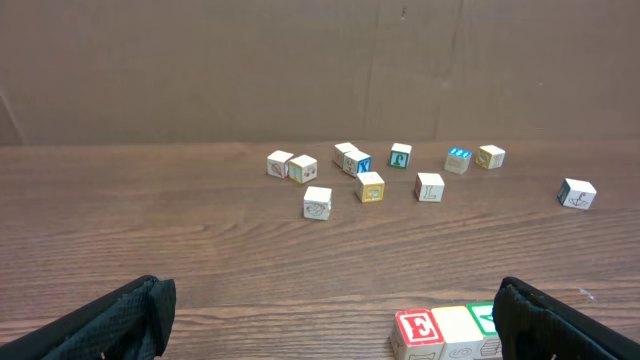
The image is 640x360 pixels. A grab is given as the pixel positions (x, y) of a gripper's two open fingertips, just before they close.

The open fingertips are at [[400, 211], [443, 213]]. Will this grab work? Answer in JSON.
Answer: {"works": false, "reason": "misses"}

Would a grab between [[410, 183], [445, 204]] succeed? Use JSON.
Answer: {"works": true}

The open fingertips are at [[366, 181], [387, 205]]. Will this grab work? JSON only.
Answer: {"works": true}

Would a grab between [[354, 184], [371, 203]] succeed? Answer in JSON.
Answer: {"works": true}

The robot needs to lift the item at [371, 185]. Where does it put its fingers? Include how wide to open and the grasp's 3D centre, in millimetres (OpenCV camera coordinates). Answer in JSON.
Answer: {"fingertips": [[349, 194], [386, 192]], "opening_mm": 53, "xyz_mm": [65, 17, 451]}

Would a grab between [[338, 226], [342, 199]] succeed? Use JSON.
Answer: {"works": false, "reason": "slips"}

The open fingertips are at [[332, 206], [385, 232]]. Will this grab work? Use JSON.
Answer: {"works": false, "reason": "finger_hits_object"}

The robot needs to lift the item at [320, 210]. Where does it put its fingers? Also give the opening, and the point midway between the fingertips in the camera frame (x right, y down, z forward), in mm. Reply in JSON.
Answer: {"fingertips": [[297, 207], [338, 212]], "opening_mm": 53, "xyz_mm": [-3, 37, 412]}

